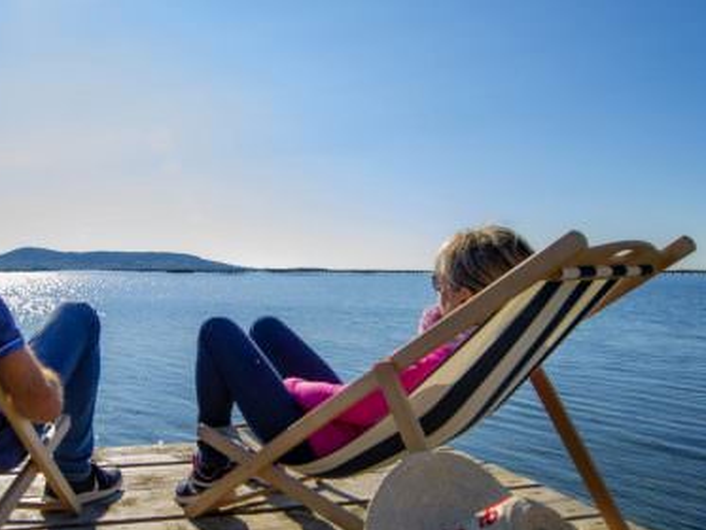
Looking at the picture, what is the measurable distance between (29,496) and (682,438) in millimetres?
8232

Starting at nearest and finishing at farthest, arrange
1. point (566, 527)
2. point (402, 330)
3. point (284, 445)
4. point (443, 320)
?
point (566, 527)
point (443, 320)
point (284, 445)
point (402, 330)

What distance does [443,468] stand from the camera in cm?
180

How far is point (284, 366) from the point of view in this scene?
3306 mm

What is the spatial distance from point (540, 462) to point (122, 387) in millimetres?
8125

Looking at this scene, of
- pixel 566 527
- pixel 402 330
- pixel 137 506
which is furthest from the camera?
pixel 402 330

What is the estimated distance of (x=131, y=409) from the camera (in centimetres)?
1036

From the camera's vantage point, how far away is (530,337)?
2.27 metres

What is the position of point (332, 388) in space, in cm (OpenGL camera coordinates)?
(-10, -53, -269)

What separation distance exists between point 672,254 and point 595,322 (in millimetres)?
28315

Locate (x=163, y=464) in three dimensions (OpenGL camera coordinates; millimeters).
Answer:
(-1079, -1146, -3444)

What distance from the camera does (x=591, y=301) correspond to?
2.43 m

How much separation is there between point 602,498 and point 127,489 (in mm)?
2090

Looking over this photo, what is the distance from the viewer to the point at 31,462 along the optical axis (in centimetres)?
214

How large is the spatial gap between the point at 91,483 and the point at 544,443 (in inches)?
263

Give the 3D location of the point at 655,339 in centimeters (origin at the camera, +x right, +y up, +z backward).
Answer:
(872, -234, -2154)

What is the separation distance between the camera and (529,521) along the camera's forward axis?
5.20 ft

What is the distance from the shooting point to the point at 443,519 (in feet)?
5.63

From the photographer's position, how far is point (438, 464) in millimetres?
1800

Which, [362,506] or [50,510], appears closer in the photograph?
[50,510]

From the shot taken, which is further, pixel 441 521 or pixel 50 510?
pixel 50 510

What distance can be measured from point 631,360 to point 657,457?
28.1ft

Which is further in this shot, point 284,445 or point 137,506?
point 137,506
